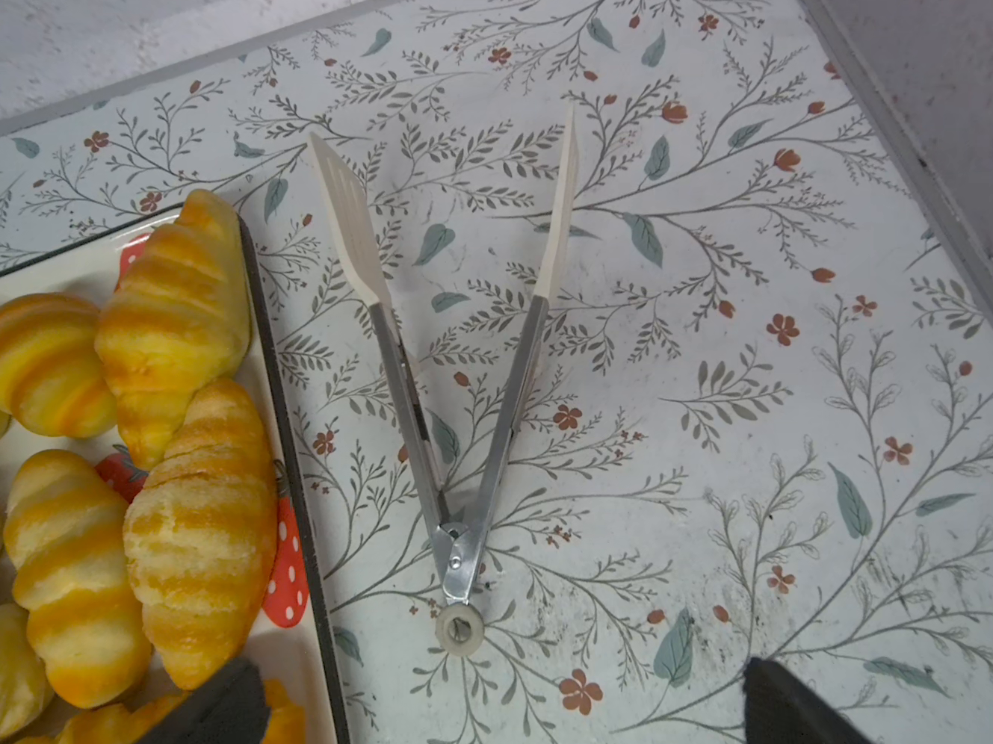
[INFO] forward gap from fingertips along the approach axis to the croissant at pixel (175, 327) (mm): 186
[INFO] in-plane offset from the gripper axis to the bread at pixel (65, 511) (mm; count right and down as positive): -221, 72
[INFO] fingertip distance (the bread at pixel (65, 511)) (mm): 273
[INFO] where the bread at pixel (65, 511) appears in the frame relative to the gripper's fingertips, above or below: above
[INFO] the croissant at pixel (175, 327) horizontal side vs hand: left
